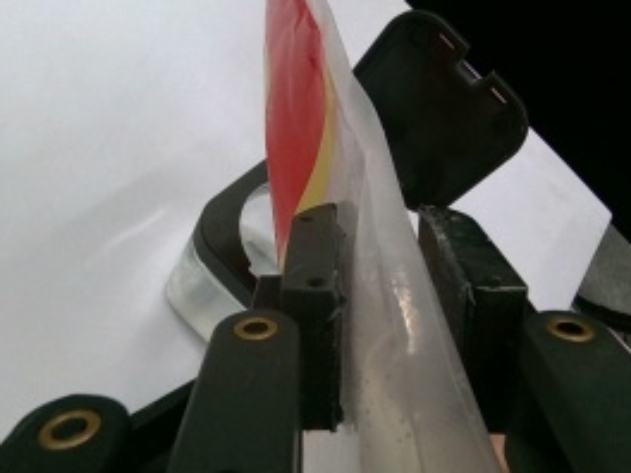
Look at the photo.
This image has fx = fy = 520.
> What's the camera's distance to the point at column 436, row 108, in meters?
0.211 meters
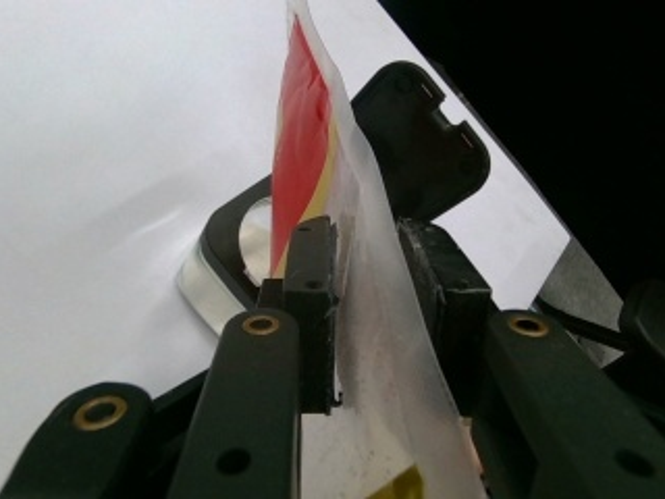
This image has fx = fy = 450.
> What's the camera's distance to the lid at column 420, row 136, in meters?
0.212 meters
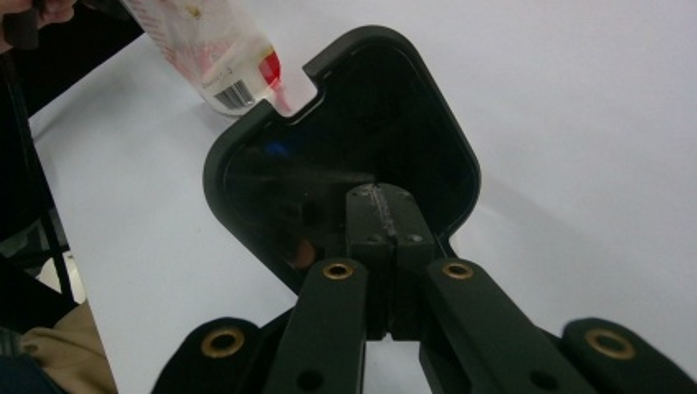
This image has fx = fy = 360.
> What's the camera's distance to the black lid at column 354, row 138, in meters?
0.117 meters
